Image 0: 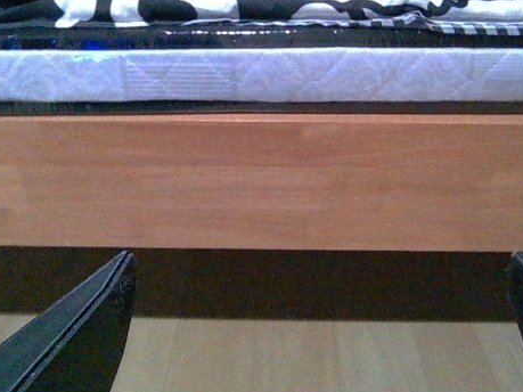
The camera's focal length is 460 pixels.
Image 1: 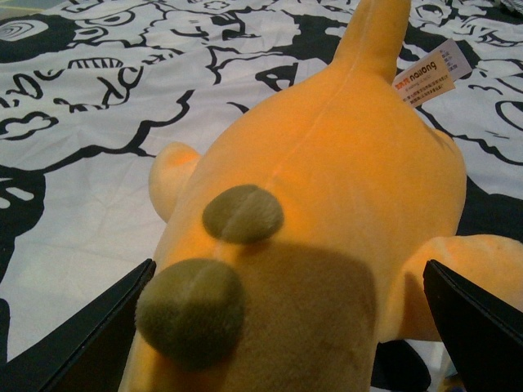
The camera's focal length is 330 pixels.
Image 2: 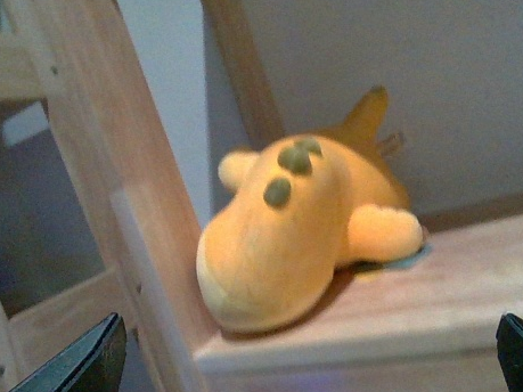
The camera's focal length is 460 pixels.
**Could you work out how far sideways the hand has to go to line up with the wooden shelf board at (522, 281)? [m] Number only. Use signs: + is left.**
-0.144

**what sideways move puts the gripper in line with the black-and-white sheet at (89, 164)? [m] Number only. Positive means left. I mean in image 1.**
+0.167

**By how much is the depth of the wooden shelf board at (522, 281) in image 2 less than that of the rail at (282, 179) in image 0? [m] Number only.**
0.207

